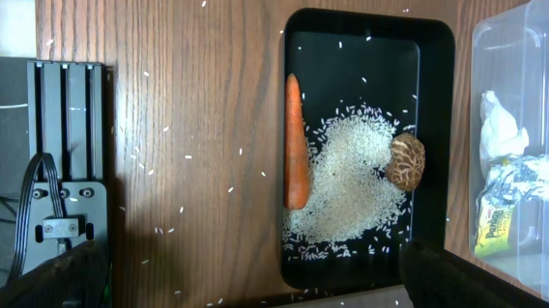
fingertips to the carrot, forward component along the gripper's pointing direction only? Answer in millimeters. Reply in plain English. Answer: Something like 199 millimetres.
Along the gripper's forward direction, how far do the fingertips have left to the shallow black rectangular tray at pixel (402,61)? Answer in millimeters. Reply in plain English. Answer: 287 millimetres from the fingertips.
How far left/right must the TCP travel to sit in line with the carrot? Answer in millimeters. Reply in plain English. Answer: About 43 millimetres to the right, I think.
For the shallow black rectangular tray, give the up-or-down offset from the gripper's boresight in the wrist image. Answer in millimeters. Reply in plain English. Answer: Should be 3 millimetres up.
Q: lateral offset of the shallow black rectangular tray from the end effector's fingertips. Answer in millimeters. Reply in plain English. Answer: Approximately 167 millimetres to the right.
